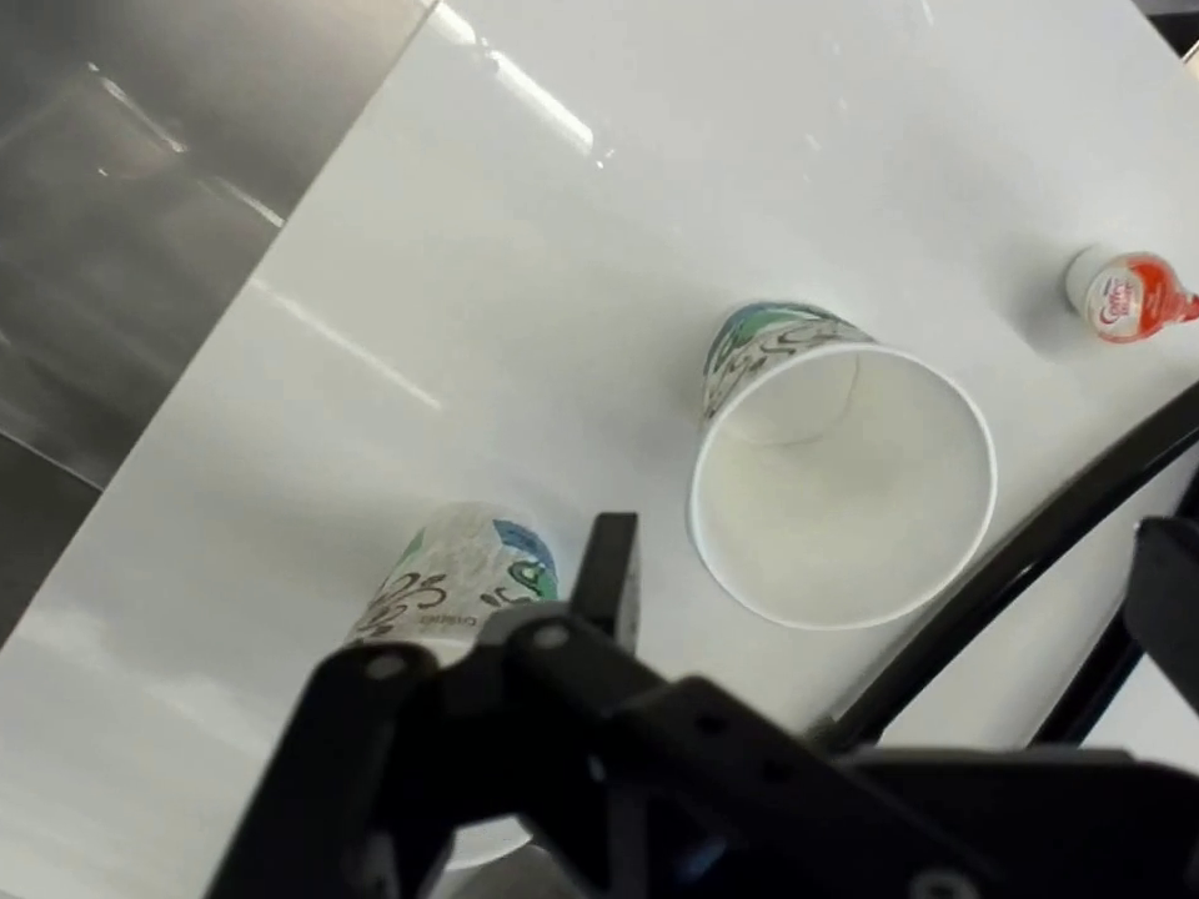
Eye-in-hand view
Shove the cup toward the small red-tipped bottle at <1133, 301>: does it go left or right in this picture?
right
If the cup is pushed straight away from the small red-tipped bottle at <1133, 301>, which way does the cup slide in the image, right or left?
left
